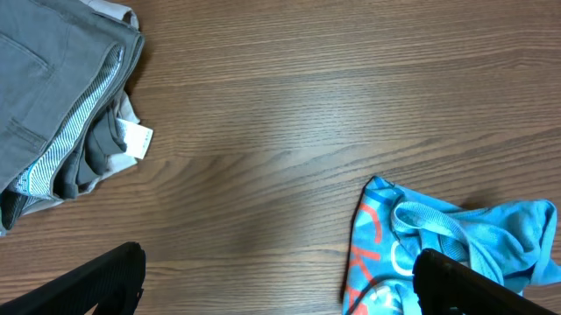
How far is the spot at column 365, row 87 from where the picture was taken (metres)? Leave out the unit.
0.349
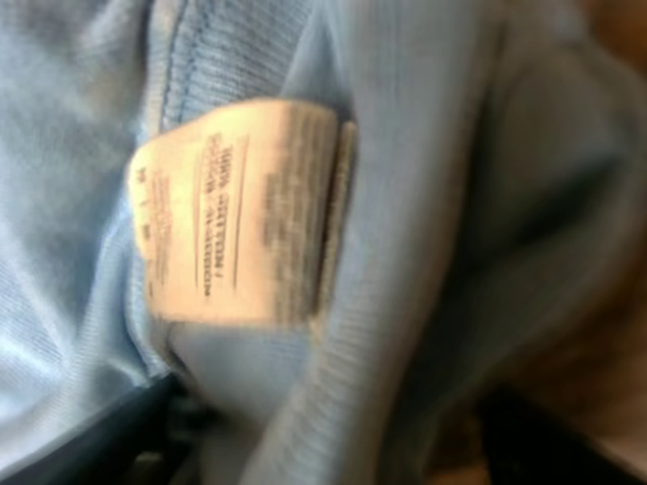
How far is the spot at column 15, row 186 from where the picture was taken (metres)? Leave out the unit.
0.106
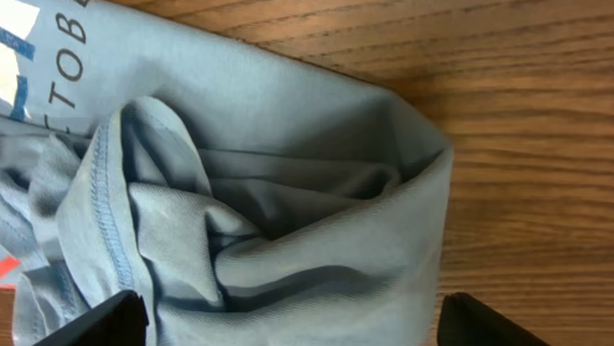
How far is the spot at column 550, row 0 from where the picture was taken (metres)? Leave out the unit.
0.148
